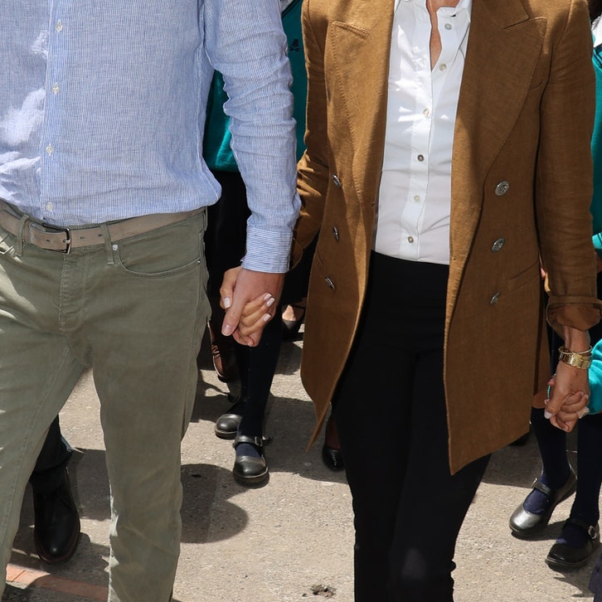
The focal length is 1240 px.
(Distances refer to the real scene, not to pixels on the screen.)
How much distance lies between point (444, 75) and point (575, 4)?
30 centimetres

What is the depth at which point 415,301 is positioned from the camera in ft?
8.57

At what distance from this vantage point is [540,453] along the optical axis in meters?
4.69

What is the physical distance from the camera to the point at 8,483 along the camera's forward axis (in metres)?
2.54

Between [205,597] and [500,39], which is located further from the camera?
[205,597]

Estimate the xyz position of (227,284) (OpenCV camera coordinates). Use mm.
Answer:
(-154, -36, 2580)

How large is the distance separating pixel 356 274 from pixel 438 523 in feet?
1.76

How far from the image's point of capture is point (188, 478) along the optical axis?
4570 mm

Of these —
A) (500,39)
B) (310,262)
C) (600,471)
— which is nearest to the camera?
(500,39)

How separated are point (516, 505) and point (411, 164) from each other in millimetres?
2236

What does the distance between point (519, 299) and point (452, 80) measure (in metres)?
0.49

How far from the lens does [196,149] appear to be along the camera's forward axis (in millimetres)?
2652

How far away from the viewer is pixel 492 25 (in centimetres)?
252

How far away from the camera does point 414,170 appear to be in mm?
2572

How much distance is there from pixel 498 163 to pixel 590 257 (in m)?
0.31

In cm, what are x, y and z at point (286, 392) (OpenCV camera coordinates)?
(-7, 40, 543)

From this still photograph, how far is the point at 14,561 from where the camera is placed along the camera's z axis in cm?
387

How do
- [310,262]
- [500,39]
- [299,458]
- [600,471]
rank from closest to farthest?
[500,39] < [310,262] < [600,471] < [299,458]

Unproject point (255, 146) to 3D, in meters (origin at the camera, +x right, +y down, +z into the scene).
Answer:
(-0.10, -0.33, 2.59)

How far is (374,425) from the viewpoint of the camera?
272 cm

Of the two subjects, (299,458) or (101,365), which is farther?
(299,458)

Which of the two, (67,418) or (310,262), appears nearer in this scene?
(310,262)

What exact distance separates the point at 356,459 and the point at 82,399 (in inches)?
103
